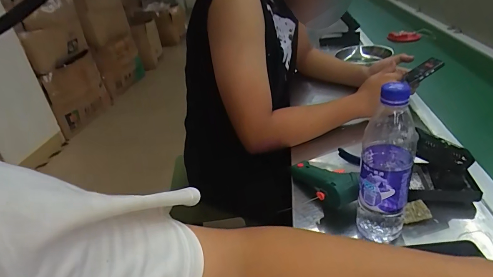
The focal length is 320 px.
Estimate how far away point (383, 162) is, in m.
0.39
